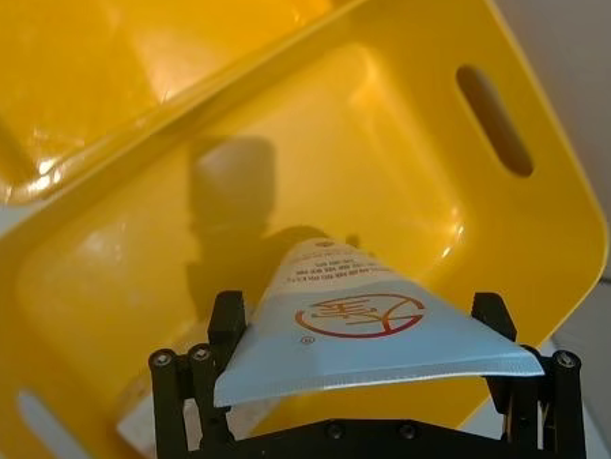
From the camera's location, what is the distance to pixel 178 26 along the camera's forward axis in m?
0.330

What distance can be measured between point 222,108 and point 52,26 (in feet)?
0.356

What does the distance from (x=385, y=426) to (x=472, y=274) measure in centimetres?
28.0

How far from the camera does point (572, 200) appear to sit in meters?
0.310

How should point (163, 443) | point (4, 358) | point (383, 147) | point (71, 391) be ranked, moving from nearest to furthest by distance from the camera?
point (163, 443) < point (4, 358) < point (71, 391) < point (383, 147)

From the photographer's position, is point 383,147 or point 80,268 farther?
point 383,147

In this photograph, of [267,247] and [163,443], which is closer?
[163,443]

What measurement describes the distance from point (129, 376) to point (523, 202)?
27.6 centimetres

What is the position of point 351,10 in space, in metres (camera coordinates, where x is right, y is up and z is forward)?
(0.022, 0.106, 0.251)

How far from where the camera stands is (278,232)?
0.365 metres

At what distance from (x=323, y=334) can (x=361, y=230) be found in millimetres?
235

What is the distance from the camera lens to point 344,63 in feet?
1.191

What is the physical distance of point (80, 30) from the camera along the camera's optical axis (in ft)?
1.031

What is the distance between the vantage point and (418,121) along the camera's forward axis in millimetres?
378

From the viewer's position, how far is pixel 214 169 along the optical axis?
1.134 feet

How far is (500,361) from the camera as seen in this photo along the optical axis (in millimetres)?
137

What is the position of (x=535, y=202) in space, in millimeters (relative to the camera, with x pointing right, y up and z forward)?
(148, 18, 337)

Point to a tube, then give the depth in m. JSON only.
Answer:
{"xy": [346, 331], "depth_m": 0.152}
